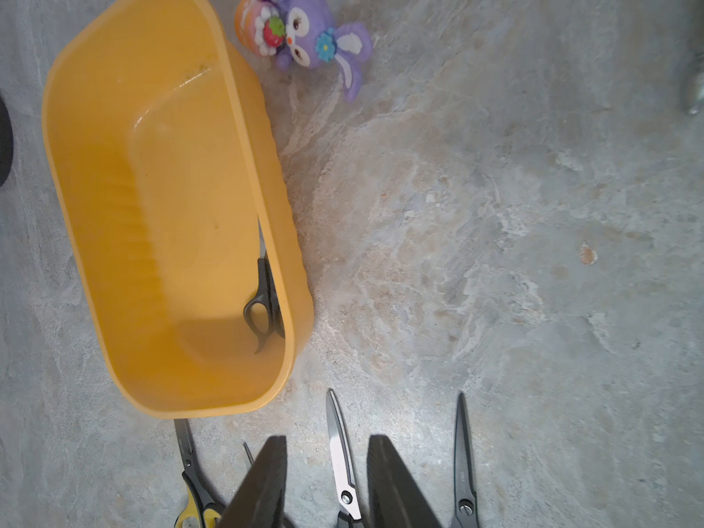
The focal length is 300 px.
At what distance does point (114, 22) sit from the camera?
0.589 ft

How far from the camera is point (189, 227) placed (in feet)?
0.834

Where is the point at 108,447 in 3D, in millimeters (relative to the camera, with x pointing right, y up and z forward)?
(-292, -205, 321)

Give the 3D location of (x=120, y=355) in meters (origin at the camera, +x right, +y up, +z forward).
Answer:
(-0.184, -0.067, 0.217)

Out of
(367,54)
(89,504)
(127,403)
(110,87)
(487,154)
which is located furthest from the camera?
(89,504)

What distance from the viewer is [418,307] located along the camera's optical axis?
0.214 meters

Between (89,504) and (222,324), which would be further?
(89,504)

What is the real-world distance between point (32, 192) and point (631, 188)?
21.32 inches

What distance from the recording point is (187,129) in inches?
9.63

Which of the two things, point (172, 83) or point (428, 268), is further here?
point (172, 83)

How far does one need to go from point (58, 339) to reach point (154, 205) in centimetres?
23.3

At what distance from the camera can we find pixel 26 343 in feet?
1.141

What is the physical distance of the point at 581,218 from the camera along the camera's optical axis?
0.185 m

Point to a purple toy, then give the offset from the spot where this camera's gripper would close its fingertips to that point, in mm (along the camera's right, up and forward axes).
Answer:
(309, 36), offset (-19, 183, 92)

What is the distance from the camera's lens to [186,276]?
26.0 centimetres

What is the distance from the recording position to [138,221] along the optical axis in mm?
253

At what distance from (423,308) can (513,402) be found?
0.081 meters

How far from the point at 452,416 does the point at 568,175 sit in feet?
0.527
